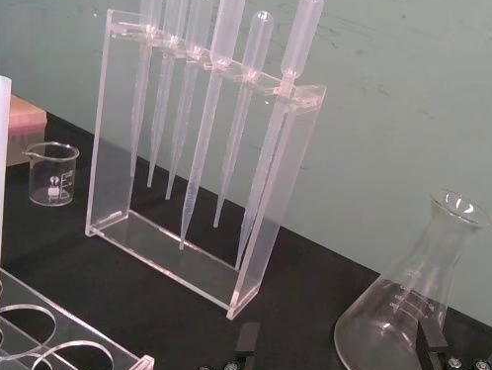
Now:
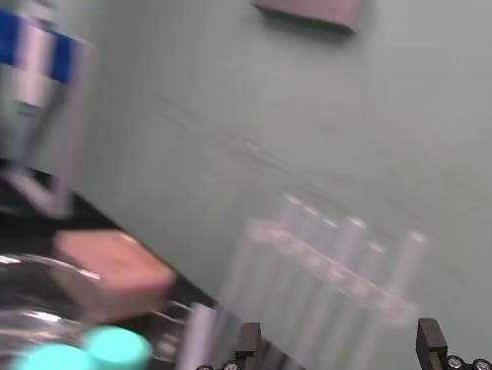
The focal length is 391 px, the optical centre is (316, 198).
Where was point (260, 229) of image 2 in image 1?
[117, 21]
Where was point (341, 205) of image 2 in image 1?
hidden
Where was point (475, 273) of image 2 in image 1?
[399, 88]
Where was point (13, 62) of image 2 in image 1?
out of view
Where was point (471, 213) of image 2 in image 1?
[394, 20]
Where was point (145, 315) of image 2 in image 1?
[26, 163]
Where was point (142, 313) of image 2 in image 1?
[24, 162]
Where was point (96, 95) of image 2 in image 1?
out of view
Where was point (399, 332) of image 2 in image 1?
[299, 121]
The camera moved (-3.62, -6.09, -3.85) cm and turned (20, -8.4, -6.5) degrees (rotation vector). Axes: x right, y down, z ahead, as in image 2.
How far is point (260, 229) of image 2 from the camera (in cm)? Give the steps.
Same point in image 1: (117, 21)
Lens distortion: small
Without the rotation = (117, 21) rotated by (-20, 8.4, 6.5) degrees = (210, 158)
Disparity in y = 158 − 229 = -71 px
Pixels from centre = 158 − 198 = -40 px
Depth = (focal length × move down − pixels from centre × move ahead) ÷ disparity = (391 × (-6.09) − (-40) × (-3.85)) ÷ (-71) = (-2381.19 − 154) ÷ (-71) = -2535.19 ÷ (-71) = 35.7 cm
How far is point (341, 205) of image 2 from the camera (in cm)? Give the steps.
Same point in image 1: hidden, so can't triangulate
Depth ≈ 77.3 cm
